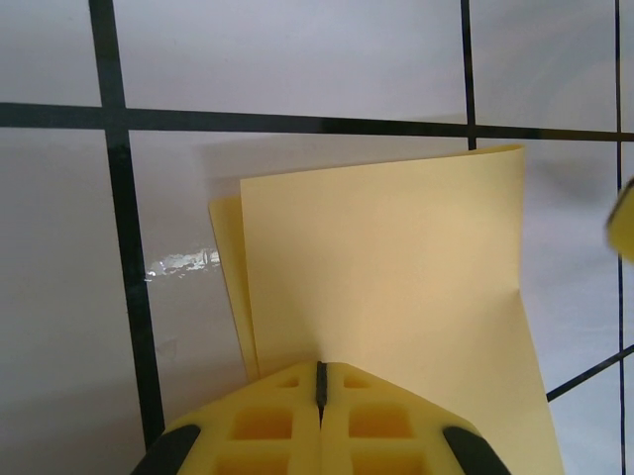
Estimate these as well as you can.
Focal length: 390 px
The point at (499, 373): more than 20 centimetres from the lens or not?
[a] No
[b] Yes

a

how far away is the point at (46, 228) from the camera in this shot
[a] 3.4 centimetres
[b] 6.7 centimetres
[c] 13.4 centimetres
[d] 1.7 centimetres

b

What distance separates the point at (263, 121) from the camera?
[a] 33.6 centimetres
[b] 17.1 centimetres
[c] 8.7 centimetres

c

